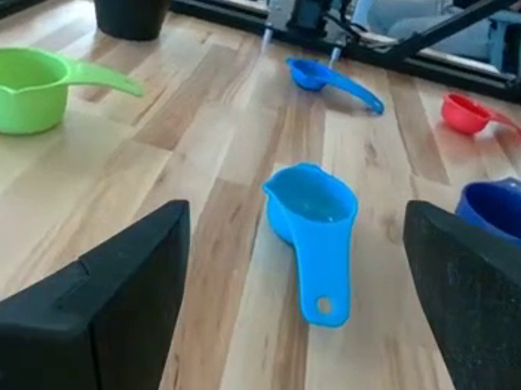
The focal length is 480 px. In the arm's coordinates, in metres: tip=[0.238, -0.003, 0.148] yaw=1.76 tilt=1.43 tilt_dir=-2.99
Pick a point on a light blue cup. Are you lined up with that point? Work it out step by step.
Light blue cup: at (310, 200)
Going straight down, the gripper lands: below the image
Gap right in the image ≈ 0.059 m
Gap up in the image ≈ 0.217 m
Image right, in the arm's axes = (cos(yaw), sin(yaw)) = (cos(1.76), sin(1.76)) = (-0.188, 0.982)
Image up, in the arm's axes = (-sin(yaw), cos(yaw)) = (-0.982, -0.188)
Move = gap right * image right + gap up * image up = 0.059 * (-0.188, 0.982) + 0.217 * (-0.982, -0.188) = (-0.224, 0.017) m
Goal = tip + move = (0.238, -0.003) + (-0.224, 0.017) = (0.014, 0.014) m
Length of the move = sqrt((-0.224)^2 + 0.017^2) = 0.225 m
Lined up (within 0.02 m)? 0.225 >= 0.02, so no
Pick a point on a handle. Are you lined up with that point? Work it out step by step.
Handle: at (86, 74)
Going straight down, the gripper lands: below the image
Gap right in the image ≈ -0.137 m
Gap up in the image ≈ 0.295 m
Image right, in the arm's axes = (cos(yaw), sin(yaw)) = (cos(1.76), sin(1.76)) = (-0.188, 0.982)
Image up, in the arm's axes = (-sin(yaw), cos(yaw)) = (-0.982, -0.188)
Move = gap right * image right + gap up * image up = -0.137 * (-0.188, 0.982) + 0.295 * (-0.982, -0.188) = (-0.264, -0.190) m
Goal = tip + move = (0.238, -0.003) + (-0.264, -0.190) = (-0.026, -0.193) m
Length of the move = sqrt((-0.264)^2 + (-0.190)^2) = 0.325 m
Lined up (within 0.02 m)? 0.325 >= 0.02, so no
